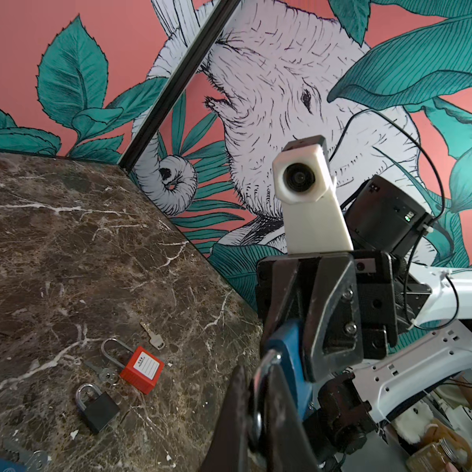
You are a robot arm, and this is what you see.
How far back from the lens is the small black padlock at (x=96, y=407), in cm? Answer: approximately 29.7 cm
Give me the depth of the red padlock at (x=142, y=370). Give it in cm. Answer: approximately 35.5 cm
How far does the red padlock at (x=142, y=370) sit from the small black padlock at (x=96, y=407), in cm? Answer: approximately 6.4 cm
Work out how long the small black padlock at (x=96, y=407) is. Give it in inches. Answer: approximately 2.1 in
